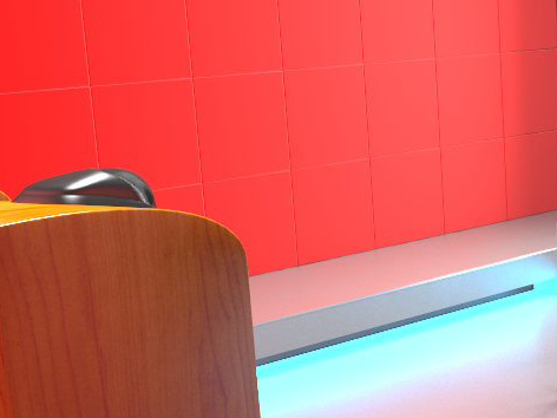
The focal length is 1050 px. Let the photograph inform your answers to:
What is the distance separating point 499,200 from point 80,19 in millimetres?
2714

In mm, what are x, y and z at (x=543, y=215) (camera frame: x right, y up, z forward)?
(1612, -40, 6253)

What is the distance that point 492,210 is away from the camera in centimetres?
611

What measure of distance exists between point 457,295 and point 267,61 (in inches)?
58.2

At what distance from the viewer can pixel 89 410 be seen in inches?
27.8

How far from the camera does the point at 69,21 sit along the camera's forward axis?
15.3 ft

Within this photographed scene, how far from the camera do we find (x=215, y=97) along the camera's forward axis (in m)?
5.08

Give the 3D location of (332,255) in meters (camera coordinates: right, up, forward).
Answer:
(0.28, -0.25, 5.52)

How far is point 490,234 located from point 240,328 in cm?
514

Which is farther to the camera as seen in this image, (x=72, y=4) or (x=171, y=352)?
(x=72, y=4)

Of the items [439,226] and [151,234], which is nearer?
[151,234]

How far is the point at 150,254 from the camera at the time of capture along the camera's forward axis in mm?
745

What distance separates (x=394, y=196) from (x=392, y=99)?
529 mm

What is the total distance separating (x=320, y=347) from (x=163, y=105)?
4.37ft

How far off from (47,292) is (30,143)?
4.07 metres

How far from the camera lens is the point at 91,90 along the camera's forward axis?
187 inches

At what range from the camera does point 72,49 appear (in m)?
4.69

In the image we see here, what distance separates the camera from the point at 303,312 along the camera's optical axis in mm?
4489

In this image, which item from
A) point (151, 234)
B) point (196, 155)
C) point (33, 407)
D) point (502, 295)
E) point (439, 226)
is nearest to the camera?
point (33, 407)

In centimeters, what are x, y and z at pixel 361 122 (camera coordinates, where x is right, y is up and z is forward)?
(44, 46, 555)

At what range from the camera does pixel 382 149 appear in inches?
222

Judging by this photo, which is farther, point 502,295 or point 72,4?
point 502,295

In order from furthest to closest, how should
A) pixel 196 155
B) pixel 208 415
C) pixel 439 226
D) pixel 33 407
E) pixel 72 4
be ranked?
pixel 439 226 → pixel 196 155 → pixel 72 4 → pixel 208 415 → pixel 33 407
